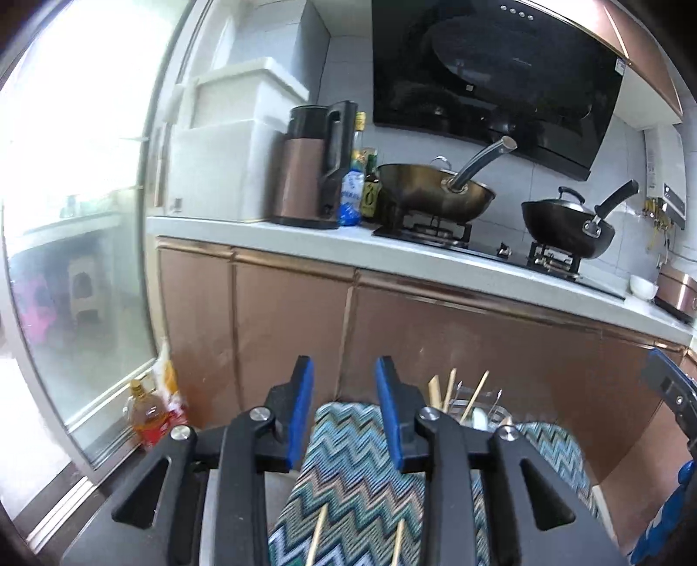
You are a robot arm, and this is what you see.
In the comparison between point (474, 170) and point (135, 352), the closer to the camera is point (474, 170).
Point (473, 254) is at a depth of 48.8 cm.
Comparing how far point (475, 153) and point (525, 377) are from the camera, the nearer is point (525, 377).
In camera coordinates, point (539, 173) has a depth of 76.5 cm.
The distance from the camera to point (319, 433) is 44.9 cm.
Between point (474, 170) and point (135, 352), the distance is 118.3 cm.
